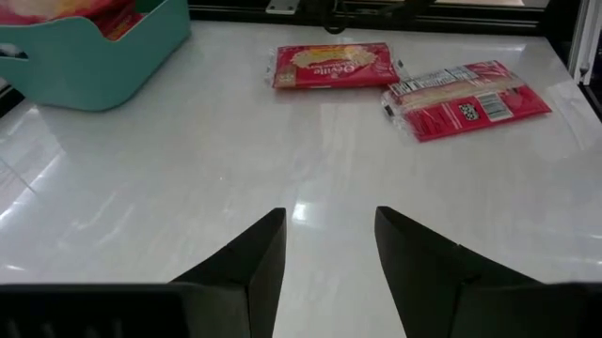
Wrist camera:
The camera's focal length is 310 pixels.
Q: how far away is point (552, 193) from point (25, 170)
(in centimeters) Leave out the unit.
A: 54.3
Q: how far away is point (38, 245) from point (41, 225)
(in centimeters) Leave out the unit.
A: 2.2
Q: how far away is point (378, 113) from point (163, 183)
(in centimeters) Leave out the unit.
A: 25.5
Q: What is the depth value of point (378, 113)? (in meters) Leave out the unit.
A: 0.367
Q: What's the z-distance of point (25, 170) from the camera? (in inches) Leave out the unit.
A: 13.0
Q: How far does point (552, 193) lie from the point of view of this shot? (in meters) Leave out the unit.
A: 0.286
